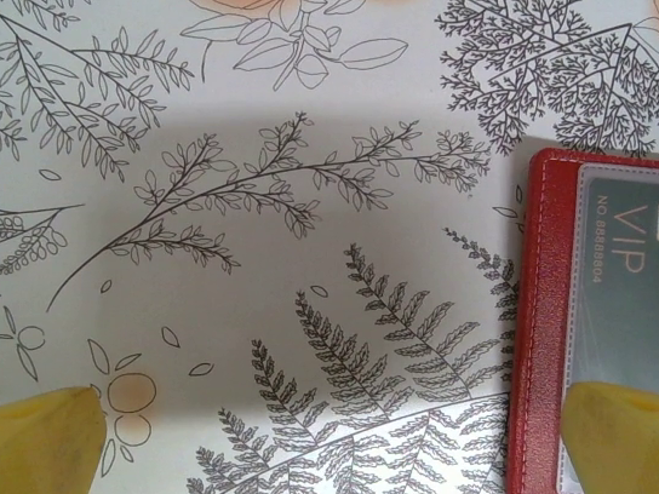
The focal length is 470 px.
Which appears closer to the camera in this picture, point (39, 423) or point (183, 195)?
point (39, 423)

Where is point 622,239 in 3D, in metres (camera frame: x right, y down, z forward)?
(0.083, -0.002, 0.134)

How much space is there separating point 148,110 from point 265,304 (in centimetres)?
6.3

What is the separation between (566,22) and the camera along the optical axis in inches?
5.56

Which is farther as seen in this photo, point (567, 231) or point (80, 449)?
point (567, 231)

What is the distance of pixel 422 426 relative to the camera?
137 mm

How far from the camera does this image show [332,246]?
0.134 m

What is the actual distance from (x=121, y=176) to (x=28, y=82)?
3.6 cm

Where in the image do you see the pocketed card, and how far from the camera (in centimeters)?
[645, 293], 13.5 centimeters

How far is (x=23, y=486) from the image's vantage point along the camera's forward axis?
72mm

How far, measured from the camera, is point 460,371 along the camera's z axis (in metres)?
0.138

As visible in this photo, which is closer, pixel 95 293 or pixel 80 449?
pixel 80 449

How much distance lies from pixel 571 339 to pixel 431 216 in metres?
0.052

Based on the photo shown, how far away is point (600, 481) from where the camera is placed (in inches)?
3.32

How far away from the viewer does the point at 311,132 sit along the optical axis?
134 millimetres

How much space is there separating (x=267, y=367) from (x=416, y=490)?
56 millimetres

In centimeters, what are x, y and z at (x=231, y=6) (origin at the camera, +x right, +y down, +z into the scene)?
(-2.8, -6.8, 13.1)

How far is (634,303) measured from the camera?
13.5 cm
